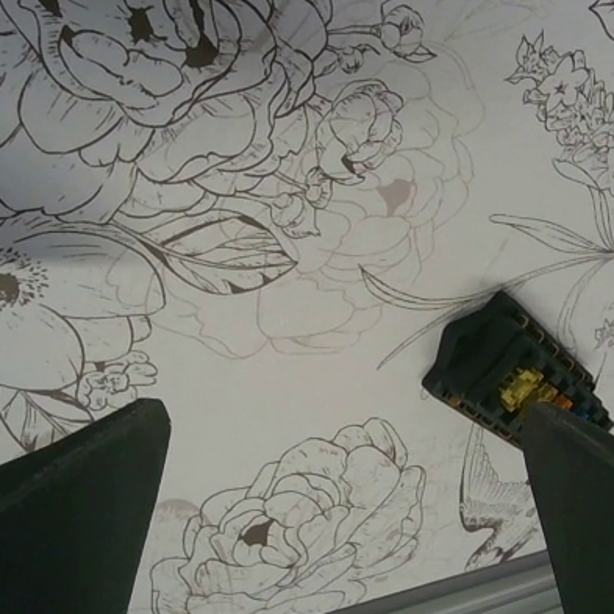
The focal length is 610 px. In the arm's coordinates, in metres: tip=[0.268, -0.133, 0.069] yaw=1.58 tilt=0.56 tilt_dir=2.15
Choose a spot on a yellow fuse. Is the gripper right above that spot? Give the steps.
Yellow fuse: pixel (517, 386)
Going straight down, the gripper lands at: (237, 295)
Offset right in the picture: about 0.104 m
Offset up in the picture: about -0.057 m
Picture right, in the arm's axes = (cos(yaw), sin(yaw)) = (cos(1.58), sin(1.58)) = (-0.009, 1.000)
Picture up, in the arm's axes = (-sin(yaw), cos(yaw)) = (-1.000, -0.009)
Move = offset right * picture right + offset up * picture up = 0.104 * (-0.009, 1.000) + (-0.057) * (-1.000, -0.009) = (0.056, 0.105) m
Goal = tip + move = (0.268, -0.133) + (0.056, 0.105) = (0.324, -0.028) m
Distance to move = sqrt(0.056^2 + 0.105^2) = 0.119 m
Lined up (within 0.02 m)? 0.119 >= 0.02, so no
